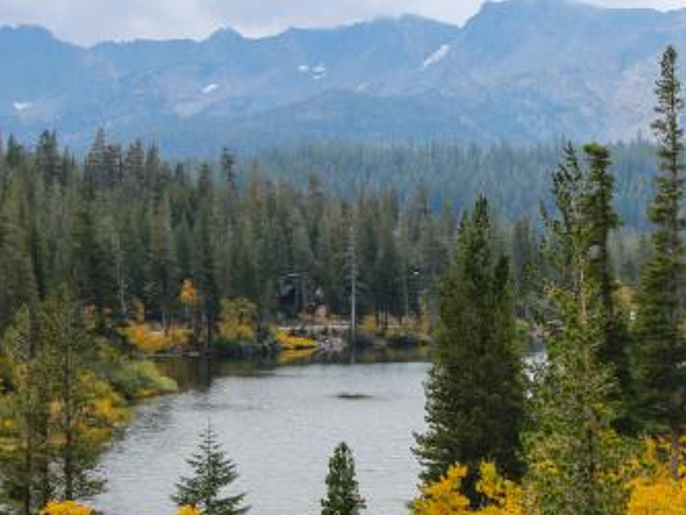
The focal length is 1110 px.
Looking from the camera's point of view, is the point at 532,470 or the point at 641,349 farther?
the point at 641,349

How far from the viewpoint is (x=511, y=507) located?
32432mm

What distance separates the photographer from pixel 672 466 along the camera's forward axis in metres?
37.2

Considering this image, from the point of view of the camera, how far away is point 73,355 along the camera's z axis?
42.9 m

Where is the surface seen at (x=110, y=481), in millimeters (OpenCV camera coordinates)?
(-11387, 11078, 56214)

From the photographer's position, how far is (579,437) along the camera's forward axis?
644 inches

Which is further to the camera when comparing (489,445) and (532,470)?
(489,445)

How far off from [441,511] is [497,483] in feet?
6.78

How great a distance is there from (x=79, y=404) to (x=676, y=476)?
842 inches

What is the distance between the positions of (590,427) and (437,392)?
25.1m

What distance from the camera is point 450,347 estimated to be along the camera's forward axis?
4095 centimetres

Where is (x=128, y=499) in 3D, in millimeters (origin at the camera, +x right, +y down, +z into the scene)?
(-9715, 11128, 52071)

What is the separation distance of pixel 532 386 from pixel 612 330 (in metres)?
19.5

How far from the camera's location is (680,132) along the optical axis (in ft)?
138

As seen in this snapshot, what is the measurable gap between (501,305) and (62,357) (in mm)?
16510

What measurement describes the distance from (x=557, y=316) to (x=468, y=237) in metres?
22.8

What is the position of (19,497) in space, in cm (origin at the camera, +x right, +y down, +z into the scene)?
(-1058, 794, 3779)

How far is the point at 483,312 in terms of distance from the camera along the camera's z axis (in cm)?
4098

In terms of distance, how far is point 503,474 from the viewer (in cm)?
4017

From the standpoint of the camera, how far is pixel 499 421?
1595 inches
